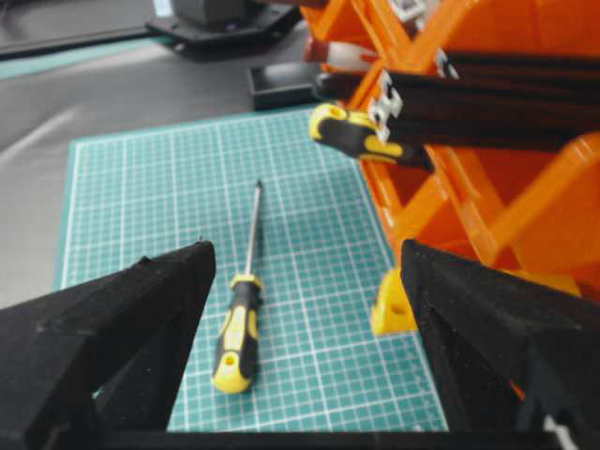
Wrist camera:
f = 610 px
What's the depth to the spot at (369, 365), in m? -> I'd estimate 0.437m.
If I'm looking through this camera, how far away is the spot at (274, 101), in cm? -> Somewhere near 61.5cm.
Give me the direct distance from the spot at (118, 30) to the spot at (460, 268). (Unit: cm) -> Around 67.6cm, point to point.
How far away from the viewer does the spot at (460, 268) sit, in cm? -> Estimated at 12.1cm.
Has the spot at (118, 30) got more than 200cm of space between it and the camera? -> no
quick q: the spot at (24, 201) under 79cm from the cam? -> yes
